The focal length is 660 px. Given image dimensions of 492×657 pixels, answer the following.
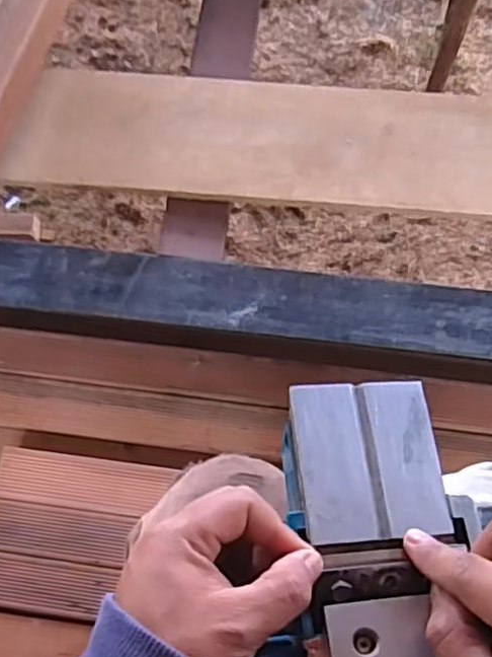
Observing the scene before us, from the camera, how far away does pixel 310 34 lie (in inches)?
94.84

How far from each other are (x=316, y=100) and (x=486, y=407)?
0.50 m

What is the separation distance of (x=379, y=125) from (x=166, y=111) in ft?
0.99

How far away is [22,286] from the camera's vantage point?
955 mm

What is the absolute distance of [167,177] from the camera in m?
0.99

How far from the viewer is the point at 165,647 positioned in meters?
0.25

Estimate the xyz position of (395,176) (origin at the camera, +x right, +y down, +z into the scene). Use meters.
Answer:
(0.208, -0.198, 0.966)

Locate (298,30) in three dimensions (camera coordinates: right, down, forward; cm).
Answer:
(18.0, -94.1, 242.0)

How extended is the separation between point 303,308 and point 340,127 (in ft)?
0.90

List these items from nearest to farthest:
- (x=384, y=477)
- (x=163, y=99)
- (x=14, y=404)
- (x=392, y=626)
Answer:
(x=392, y=626) < (x=384, y=477) < (x=14, y=404) < (x=163, y=99)

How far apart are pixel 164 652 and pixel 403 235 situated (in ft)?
6.21

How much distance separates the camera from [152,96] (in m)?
1.05

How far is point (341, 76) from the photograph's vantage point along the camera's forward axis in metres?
2.34

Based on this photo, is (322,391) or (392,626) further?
(322,391)

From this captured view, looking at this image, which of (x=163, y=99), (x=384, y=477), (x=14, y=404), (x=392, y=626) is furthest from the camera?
(x=163, y=99)

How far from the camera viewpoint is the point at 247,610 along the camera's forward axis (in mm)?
264

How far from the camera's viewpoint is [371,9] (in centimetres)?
246.3

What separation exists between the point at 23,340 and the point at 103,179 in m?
0.25

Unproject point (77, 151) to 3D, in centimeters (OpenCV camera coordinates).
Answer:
(-23.2, -23.2, 100.8)

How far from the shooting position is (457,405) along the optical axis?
0.89 meters

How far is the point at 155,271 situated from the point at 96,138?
21.1cm

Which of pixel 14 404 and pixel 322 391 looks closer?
pixel 322 391
